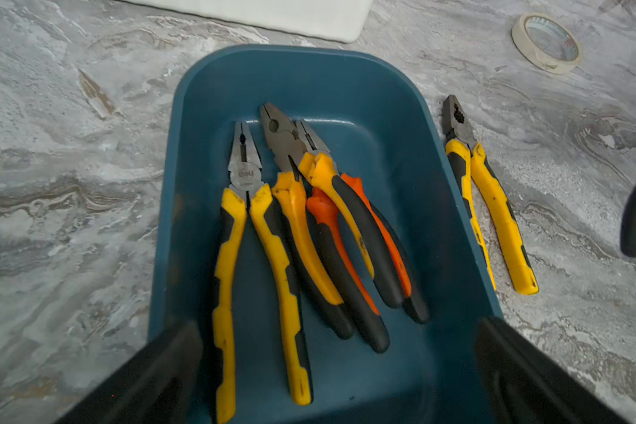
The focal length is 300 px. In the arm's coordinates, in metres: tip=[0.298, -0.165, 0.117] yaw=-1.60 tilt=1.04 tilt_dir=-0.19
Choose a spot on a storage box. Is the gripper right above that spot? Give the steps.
Storage box: pixel (286, 52)
Spot straight below the gripper: (299, 350)
Gap right in the image: about -0.027 m
Gap up in the image: about 0.168 m
Image right, in the arm's axes = (cos(yaw), sin(yaw)) = (cos(-1.60), sin(-1.60)) = (-0.029, -1.000)
Image up, in the arm's axes = (-sin(yaw), cos(yaw)) = (1.000, -0.029)
Move = gap right * image right + gap up * image up = -0.027 * (-0.029, -1.000) + 0.168 * (1.000, -0.029) = (0.169, 0.022) m
Goal = tip + move = (0.298, -0.165) + (0.169, 0.022) = (0.467, -0.143) m
Length of the move = sqrt(0.169^2 + 0.022^2) = 0.170 m
Lined up (within 0.02 m)? 0.170 >= 0.02, so no
